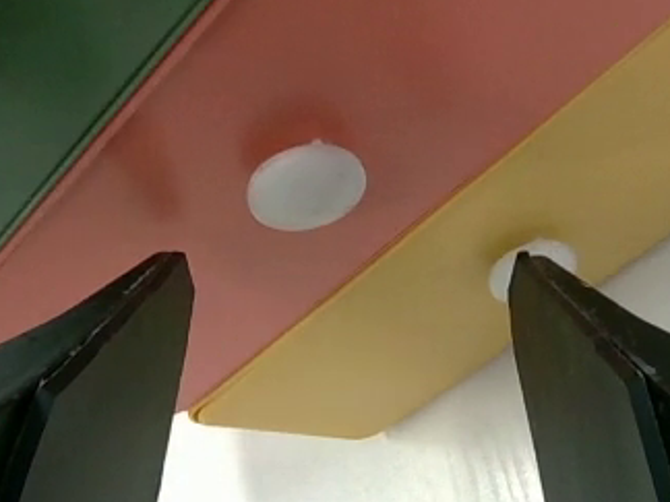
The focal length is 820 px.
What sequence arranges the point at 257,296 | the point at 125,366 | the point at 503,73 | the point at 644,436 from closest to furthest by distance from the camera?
the point at 644,436, the point at 125,366, the point at 503,73, the point at 257,296

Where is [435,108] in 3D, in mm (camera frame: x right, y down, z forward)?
(17, -25, 140)

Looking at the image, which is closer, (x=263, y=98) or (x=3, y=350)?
(x=3, y=350)

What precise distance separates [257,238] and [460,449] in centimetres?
11.8

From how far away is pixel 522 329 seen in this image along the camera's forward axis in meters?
0.141

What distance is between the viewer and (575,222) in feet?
0.614

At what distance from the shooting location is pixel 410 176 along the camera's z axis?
0.506 feet

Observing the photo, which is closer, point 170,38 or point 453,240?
point 170,38

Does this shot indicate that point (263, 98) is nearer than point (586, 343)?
No

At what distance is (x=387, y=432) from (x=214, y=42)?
17.5 cm

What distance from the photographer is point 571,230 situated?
0.189 m

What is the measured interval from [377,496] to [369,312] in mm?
95

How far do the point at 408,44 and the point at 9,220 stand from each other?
7.2 cm

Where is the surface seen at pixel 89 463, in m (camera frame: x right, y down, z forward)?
(-0.029, 0.025, 0.100)

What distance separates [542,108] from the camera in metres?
0.148

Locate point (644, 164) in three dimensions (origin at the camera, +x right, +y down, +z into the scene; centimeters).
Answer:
(6.7, -1.9, 17.5)

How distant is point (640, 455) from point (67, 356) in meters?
0.063

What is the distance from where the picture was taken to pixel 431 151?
15.0 centimetres

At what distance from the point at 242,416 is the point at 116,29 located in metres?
0.130

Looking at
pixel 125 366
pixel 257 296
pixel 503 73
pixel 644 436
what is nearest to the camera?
pixel 644 436

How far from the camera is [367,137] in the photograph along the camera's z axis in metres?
0.141

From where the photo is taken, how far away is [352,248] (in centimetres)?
17.0

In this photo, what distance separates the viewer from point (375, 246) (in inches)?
6.74
